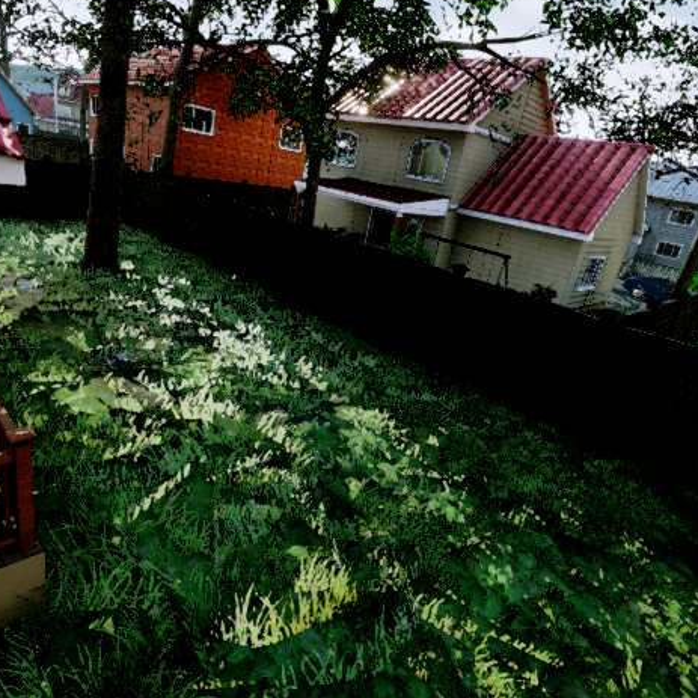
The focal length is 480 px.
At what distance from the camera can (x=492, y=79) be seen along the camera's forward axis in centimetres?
2027

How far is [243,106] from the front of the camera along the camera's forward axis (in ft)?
89.3

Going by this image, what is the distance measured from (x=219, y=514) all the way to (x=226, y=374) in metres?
3.79

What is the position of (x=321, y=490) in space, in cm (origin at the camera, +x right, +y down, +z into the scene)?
(-38, 183, 629)

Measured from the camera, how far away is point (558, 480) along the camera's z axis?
25.3 ft

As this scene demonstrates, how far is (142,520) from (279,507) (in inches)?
62.5

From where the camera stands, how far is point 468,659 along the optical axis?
4663 mm

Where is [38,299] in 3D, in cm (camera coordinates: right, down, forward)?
(-736, -118, 1090)

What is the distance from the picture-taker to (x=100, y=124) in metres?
12.6

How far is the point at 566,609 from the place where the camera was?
17.8 feet

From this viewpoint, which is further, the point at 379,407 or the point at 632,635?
the point at 379,407

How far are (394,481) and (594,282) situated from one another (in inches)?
682

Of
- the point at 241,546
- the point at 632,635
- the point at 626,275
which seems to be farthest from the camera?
the point at 626,275

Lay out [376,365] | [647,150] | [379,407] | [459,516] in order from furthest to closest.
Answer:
[647,150] → [376,365] → [379,407] → [459,516]

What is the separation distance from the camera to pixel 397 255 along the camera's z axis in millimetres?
11344

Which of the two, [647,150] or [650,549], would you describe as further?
[647,150]

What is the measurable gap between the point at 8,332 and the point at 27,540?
6931 millimetres

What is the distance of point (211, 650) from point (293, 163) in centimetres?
3282

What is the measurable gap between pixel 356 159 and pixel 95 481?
66.9 ft

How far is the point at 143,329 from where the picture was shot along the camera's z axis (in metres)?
10.1

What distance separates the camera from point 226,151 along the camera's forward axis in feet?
95.2

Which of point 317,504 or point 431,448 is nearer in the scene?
point 317,504

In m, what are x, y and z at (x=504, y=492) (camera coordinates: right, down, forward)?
(2.18, 2.03, 7.08)
